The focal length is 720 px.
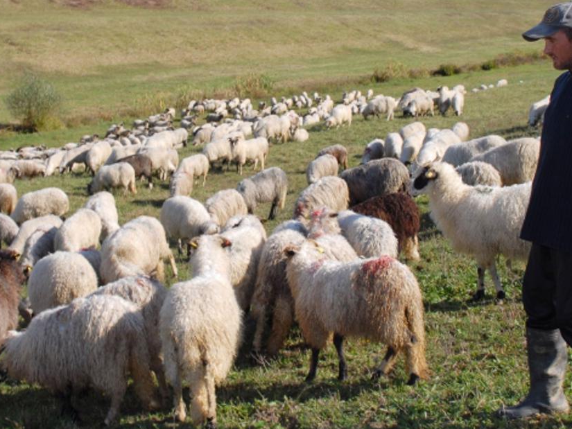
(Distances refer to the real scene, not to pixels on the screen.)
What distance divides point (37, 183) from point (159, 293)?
1310 centimetres

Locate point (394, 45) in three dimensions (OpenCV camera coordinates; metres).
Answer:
(9.58, -14.92, 63.17)

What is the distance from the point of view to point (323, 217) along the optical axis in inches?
340

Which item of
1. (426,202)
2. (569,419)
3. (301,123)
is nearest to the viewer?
(569,419)

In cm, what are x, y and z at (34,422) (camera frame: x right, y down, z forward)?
(-213, 176, 604)

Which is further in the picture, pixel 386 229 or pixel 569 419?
pixel 386 229

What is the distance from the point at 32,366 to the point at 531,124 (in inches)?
661

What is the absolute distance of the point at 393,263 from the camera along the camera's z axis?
5.99m

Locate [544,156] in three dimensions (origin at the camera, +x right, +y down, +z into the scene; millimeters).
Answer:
(1584, -360, 4478)

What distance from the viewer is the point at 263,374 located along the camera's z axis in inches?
255

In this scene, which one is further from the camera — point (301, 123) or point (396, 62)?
point (396, 62)

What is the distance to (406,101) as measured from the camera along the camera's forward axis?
28.1 metres

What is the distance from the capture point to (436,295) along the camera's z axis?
26.3 ft

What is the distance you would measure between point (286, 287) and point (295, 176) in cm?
1024

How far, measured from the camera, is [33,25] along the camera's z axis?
5225 centimetres

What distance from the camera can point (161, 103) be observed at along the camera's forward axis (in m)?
34.4

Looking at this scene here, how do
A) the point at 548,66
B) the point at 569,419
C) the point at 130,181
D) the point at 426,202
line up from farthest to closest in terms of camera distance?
the point at 548,66 → the point at 130,181 → the point at 426,202 → the point at 569,419

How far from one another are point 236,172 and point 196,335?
1346 centimetres

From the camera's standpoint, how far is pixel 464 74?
43.0 metres

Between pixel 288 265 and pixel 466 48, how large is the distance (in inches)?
2321

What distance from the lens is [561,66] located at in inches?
172

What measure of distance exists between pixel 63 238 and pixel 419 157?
7.23 metres

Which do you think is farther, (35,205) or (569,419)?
(35,205)
